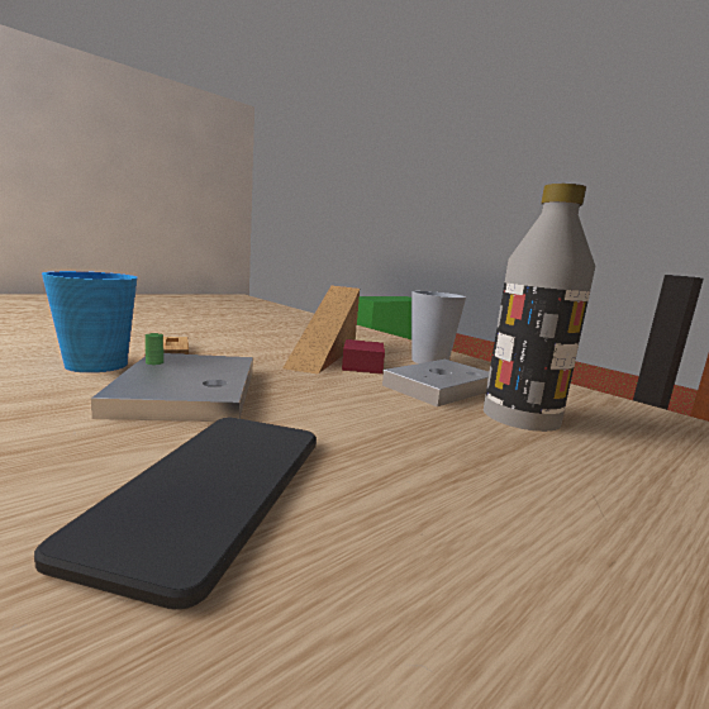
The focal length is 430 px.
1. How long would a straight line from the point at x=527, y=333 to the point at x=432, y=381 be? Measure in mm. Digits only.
99
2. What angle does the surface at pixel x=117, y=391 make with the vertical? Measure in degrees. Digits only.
89
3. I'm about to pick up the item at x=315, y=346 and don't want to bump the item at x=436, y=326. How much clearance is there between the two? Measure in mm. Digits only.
73
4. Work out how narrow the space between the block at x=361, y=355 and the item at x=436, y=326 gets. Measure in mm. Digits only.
43
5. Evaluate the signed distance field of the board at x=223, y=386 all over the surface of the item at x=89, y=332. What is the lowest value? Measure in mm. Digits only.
20
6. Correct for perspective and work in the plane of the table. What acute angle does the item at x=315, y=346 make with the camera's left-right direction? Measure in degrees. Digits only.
75
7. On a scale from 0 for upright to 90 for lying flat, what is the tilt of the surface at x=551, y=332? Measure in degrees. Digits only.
0
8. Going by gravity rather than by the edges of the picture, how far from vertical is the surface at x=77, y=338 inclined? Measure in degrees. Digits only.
8
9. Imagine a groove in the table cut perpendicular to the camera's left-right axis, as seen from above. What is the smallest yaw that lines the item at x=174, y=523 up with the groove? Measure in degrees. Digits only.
11
